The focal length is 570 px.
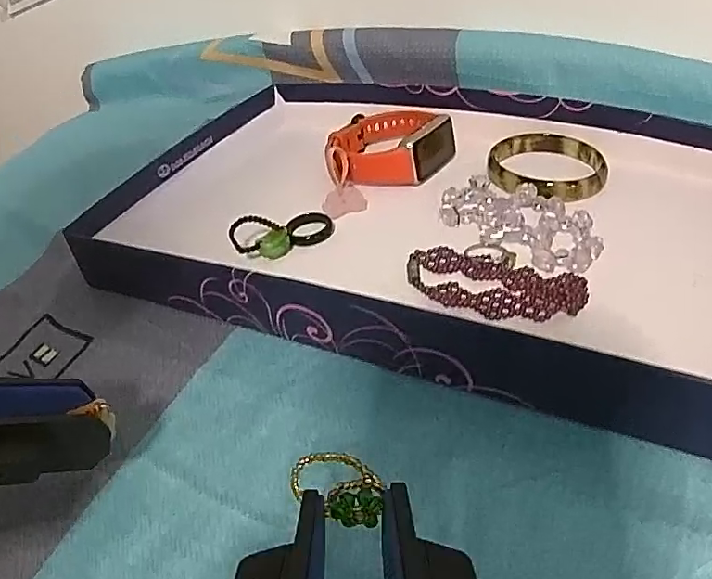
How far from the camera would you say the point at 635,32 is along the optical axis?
12.24 inches

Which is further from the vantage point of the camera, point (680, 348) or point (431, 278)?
point (431, 278)

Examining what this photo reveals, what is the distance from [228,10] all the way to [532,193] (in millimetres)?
357

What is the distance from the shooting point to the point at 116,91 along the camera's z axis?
55.1cm

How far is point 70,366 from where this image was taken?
219mm

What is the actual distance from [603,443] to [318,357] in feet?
0.331

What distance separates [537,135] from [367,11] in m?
0.193

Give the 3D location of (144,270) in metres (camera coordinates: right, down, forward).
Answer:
(-0.089, -0.010, 0.228)

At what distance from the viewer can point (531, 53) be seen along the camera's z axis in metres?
0.341

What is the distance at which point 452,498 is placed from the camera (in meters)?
0.147

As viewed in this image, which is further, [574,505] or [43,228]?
[43,228]

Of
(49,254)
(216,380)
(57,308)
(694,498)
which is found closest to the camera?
(694,498)

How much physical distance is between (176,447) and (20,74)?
0.753m

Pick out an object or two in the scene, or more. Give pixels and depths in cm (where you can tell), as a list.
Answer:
- orange watch (393, 146)
- black ring (311, 231)
- green-stone ring (268, 245)
- green flower charm (353, 508): 12.8 cm
- gold bangle (546, 169)
- purple beaded bracelet (498, 285)

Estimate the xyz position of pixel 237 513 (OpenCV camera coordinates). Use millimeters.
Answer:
(-35, 65, 154)

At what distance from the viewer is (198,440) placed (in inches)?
6.99

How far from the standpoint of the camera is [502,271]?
0.216 metres

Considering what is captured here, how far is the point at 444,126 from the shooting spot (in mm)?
285
